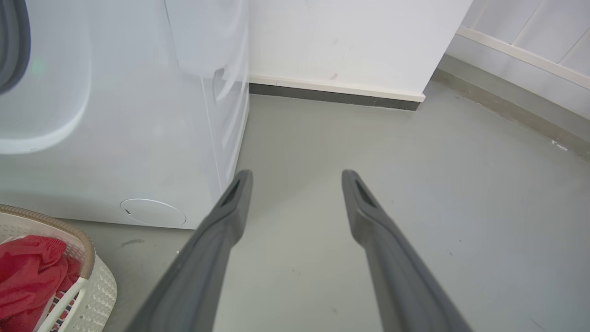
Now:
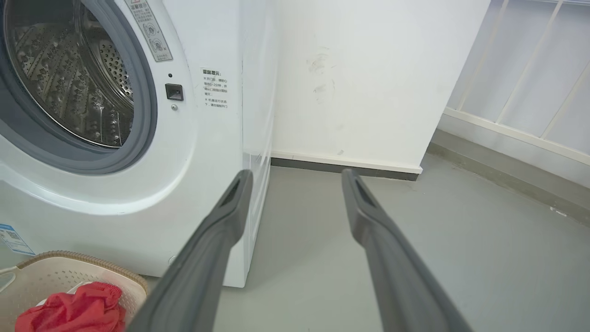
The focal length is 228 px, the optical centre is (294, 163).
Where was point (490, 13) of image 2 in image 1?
out of view
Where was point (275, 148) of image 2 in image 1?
[253, 71]
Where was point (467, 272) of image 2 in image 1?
[465, 208]
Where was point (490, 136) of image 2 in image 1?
[500, 61]
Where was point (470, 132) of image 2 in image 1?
[480, 57]
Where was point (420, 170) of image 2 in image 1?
[422, 98]
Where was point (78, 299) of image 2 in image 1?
[2, 258]
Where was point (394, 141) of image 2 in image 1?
[397, 62]
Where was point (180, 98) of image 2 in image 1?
out of view
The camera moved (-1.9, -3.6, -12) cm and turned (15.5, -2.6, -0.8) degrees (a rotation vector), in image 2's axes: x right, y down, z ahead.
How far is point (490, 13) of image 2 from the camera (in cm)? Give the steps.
Match in image 1: out of view, so can't triangulate
Depth ~ 108.0 cm
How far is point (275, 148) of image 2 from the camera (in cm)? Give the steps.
Match in image 1: (253, 71)
Lens distortion: small
Without the rotation = (253, 71) rotated by (-15.5, 2.6, 0.8) degrees = (267, 137)
Parallax in y = 137 - 148 = -11 px
Pixels from centre = 137 - 163 = -26 px
Depth = (focal length * move down - pixels from centre * move ahead) / parallax = (228 * (-3.6) - (-26) * (-12)) / (-11) = (-820.8 - 312) / (-11) = -1132.8 / (-11) = 103.0 cm
